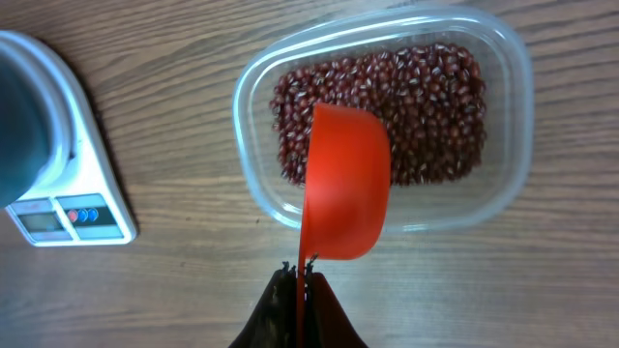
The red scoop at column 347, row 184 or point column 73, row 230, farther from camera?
Point column 73, row 230.
